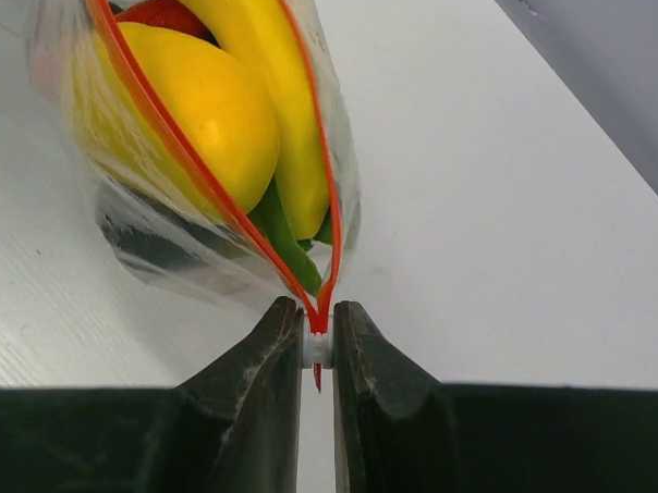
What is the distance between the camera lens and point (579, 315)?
0.504m

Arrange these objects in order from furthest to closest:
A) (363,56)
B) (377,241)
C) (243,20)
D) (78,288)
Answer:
(363,56), (377,241), (78,288), (243,20)

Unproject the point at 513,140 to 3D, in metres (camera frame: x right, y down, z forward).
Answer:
(0.206, -0.118, 0.525)

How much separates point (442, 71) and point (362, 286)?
260 mm

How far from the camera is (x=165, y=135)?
0.137m

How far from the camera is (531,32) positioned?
1.864 feet

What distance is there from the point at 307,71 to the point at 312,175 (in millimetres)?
37

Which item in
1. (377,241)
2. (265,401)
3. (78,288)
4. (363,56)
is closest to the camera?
(265,401)

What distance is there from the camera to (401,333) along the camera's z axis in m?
0.437

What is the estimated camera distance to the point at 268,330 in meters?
0.112

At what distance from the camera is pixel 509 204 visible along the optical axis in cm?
50.5

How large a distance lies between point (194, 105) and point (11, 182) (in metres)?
0.303

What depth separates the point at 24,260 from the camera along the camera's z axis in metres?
0.356

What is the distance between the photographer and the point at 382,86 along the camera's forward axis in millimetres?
487

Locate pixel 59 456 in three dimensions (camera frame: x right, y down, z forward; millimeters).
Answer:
(-18, 14, 31)

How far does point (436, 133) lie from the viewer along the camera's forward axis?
0.495 meters

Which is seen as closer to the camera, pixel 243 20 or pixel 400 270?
pixel 243 20

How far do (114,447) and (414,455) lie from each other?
2.5cm

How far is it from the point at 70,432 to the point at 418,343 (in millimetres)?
428

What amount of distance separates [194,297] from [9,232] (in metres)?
0.148

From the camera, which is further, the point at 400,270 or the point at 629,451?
the point at 400,270

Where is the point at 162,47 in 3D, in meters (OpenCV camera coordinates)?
(-0.055, -0.066, 0.154)

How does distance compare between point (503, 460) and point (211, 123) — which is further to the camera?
point (211, 123)
